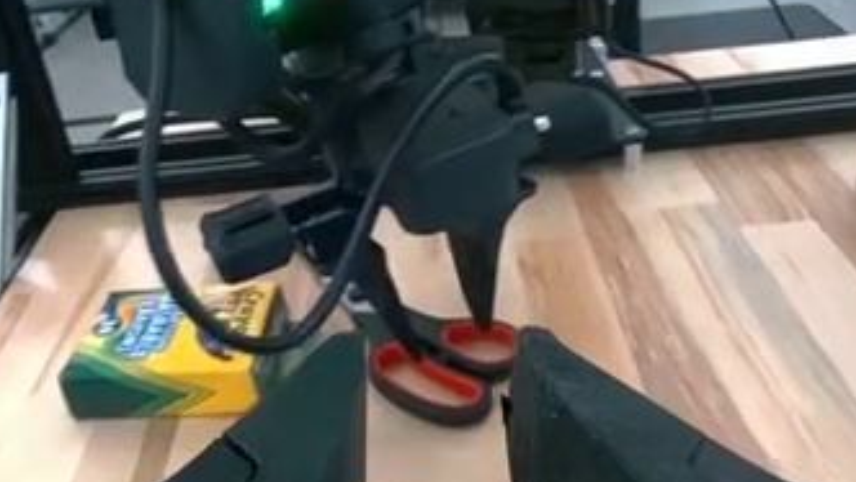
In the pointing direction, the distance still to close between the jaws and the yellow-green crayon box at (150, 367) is 26 cm.
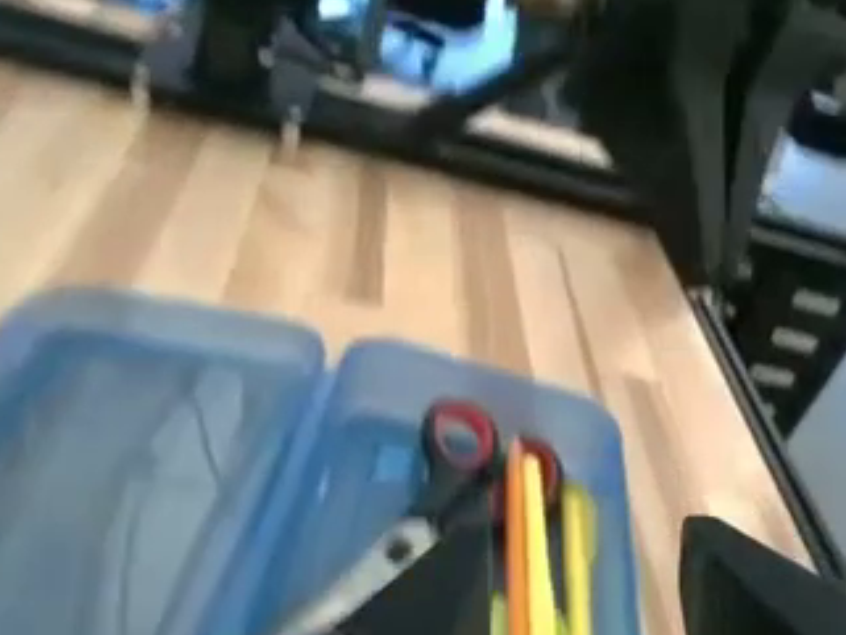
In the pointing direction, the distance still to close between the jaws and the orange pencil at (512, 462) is 27 cm.
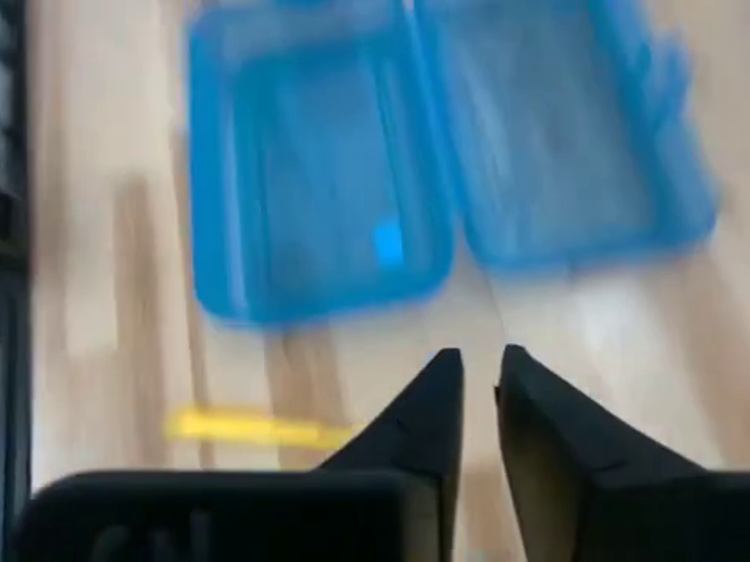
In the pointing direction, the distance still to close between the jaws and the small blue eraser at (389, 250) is 20 cm.
